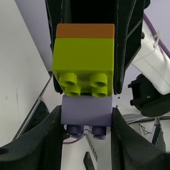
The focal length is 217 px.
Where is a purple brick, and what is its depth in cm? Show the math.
Position in the image: (86, 110)
Endpoints: (61, 109), (111, 111)
Apparent size = √((111 − 61)² + (111 − 109)²) = 50 px
True size ≈ 3.1 cm
Distance from the camera = focal length × true size ÷ apparent size = 217 × 3.1 ÷ 50 = 13.5 cm
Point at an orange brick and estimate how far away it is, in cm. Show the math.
Position in the image: (85, 31)
Endpoints: (56, 31), (114, 31)
Apparent size = 114 − 56 = 58 px
True size ≈ 3.0 cm
Distance from the camera = focal length × true size ÷ apparent size = 217 × 3.0 ÷ 58 = 11.2 cm
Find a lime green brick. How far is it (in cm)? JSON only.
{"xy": [84, 58], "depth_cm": 10.8}
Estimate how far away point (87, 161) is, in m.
1.029
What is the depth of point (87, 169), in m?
1.024
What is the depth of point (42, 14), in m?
0.756
